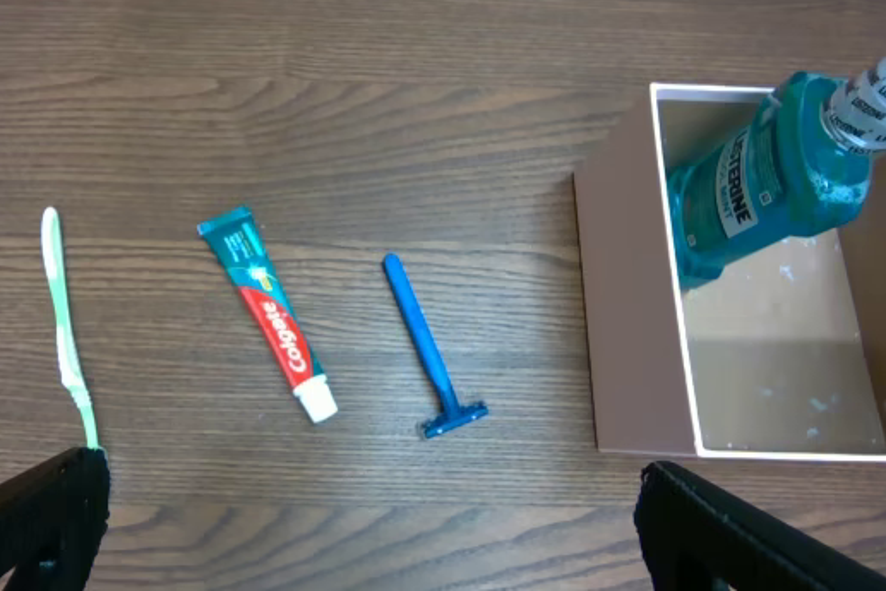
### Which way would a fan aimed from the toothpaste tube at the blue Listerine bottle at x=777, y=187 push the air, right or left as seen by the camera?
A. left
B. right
B

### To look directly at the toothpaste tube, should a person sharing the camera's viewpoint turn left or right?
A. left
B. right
A

